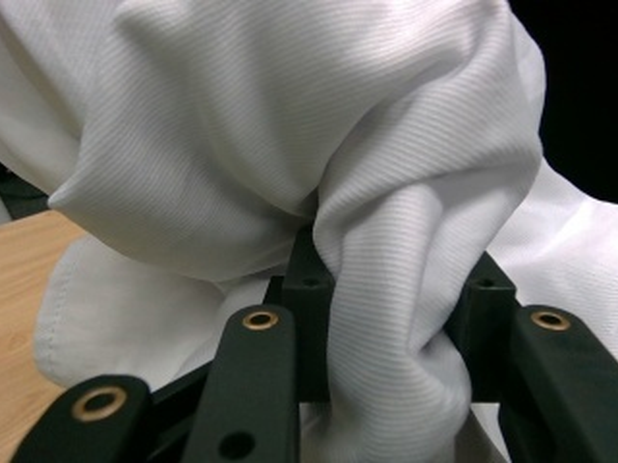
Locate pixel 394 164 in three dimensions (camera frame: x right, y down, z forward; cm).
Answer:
(1.4, -1.1, 6.9)

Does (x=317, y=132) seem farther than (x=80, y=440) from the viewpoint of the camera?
Yes

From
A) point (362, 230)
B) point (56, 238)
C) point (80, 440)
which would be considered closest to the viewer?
point (80, 440)

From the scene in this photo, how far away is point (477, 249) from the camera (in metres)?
0.079

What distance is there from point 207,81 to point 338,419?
6.5 cm

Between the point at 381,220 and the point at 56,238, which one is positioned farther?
the point at 56,238

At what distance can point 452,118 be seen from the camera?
6.7 centimetres

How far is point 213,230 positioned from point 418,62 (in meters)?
0.055

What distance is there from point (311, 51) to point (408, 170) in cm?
2.5

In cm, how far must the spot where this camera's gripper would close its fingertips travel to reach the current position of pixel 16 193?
199.8

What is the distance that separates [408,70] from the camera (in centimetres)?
6.6

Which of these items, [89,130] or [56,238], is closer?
[89,130]

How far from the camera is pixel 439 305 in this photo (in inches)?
2.96

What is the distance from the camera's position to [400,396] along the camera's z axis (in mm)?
67

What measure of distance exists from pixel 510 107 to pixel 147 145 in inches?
2.60

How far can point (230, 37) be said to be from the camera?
70 millimetres

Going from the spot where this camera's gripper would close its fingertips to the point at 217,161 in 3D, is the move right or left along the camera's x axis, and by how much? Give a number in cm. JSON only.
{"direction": "left", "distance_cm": 3.6}

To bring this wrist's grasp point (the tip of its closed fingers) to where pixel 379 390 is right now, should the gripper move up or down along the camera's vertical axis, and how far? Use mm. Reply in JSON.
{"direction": "down", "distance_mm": 19}

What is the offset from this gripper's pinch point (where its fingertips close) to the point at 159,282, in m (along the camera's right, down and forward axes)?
(-0.067, 0.009, 0.029)

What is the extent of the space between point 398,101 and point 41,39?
71 millimetres

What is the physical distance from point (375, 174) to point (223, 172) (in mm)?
34

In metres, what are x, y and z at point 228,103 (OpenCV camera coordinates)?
(-0.014, -0.023, 0.076)

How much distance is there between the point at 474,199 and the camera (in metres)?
0.077

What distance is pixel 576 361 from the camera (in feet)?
0.194

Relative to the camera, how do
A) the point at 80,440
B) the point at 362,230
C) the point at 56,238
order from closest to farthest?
the point at 80,440, the point at 362,230, the point at 56,238

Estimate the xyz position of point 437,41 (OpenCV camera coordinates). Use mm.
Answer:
(20, -30, 65)

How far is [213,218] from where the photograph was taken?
93 mm
